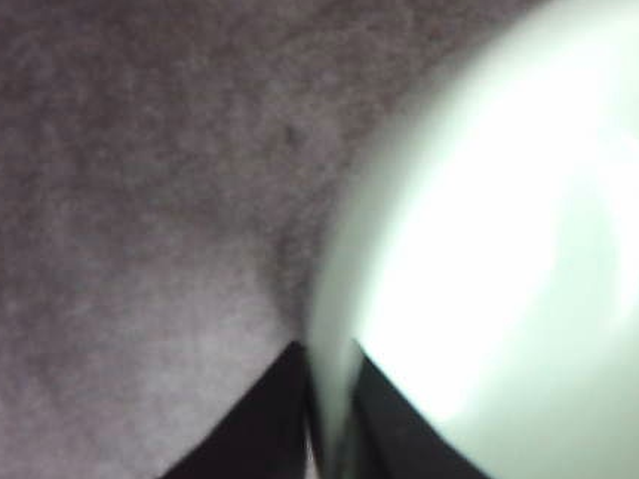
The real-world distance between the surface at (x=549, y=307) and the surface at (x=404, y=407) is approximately 7.7 cm.
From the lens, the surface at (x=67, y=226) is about 13.9 cm away.
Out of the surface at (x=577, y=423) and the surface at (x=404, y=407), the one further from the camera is the surface at (x=577, y=423).
